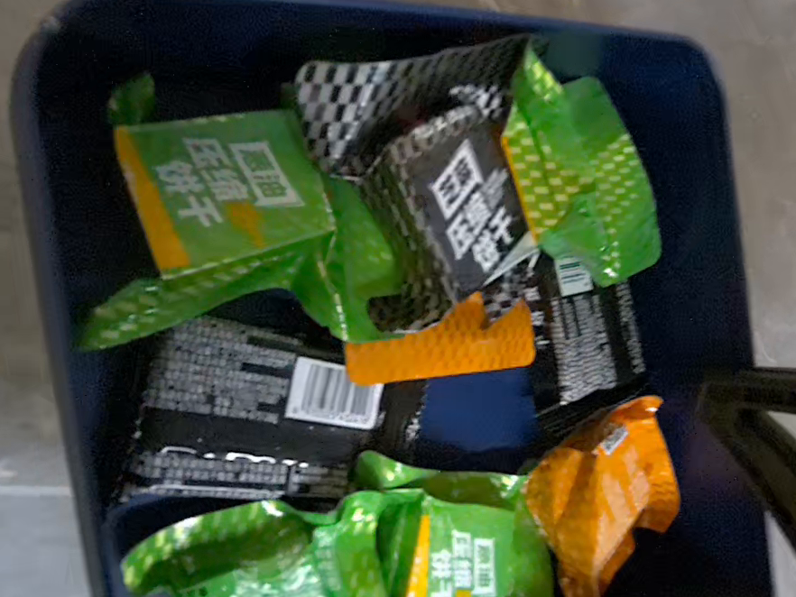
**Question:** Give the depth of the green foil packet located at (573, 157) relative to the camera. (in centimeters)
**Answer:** 17.7

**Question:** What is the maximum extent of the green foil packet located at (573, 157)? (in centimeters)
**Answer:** 7.4

